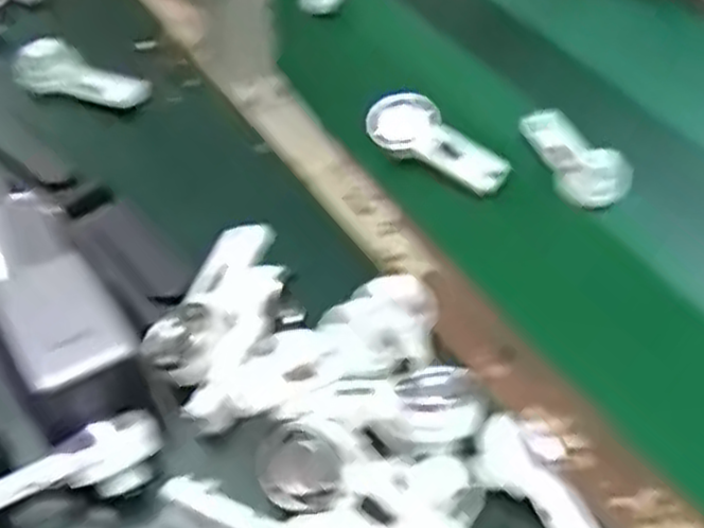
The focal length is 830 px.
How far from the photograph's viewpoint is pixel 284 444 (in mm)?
376

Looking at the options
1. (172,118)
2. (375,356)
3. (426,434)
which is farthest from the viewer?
(172,118)

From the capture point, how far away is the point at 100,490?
37.0 cm

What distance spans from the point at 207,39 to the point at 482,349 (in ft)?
1.03

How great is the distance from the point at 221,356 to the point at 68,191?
6.09 inches

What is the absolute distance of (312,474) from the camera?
37.5 cm

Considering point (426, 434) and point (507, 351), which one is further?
point (507, 351)

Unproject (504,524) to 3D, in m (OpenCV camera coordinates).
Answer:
(0.070, 0.119, 0.378)

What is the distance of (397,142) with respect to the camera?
549 mm

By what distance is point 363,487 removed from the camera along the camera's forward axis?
0.37 meters

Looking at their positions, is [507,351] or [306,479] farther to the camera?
[507,351]

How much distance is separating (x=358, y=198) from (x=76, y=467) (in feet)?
0.80

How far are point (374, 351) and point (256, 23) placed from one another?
28.2 cm

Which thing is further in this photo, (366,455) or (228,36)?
(228,36)

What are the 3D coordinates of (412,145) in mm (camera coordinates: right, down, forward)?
(40, -78, 549)

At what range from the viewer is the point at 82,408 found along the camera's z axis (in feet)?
1.27

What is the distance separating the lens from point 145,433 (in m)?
0.38

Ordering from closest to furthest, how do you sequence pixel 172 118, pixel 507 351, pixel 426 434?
pixel 426 434
pixel 507 351
pixel 172 118

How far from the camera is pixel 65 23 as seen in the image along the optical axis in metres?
0.59

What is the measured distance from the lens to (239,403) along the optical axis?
0.40 meters

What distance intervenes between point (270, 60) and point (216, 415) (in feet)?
0.97

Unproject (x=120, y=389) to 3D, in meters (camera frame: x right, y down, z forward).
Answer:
(-0.108, 0.059, 0.395)

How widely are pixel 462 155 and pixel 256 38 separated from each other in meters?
0.17
